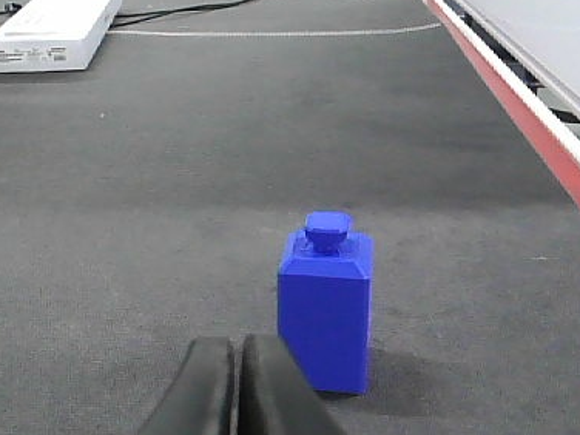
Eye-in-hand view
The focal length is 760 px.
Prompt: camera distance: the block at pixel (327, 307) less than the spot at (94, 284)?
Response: Yes.

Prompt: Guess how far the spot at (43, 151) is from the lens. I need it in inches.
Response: From where the picture was taken, the spot at (43, 151) is about 29.9 inches away.

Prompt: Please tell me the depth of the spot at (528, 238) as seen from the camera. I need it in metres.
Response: From the lens, the spot at (528, 238) is about 0.579 metres away.

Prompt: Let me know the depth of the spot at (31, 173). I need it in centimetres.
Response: The spot at (31, 173) is at a depth of 70.1 centimetres.

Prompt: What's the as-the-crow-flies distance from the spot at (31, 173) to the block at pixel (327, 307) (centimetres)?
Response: The block at pixel (327, 307) lies at a distance from the spot at (31, 173) of about 41.9 centimetres.

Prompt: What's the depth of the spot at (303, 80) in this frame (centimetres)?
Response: The range from the camera to the spot at (303, 80) is 100.5 centimetres.

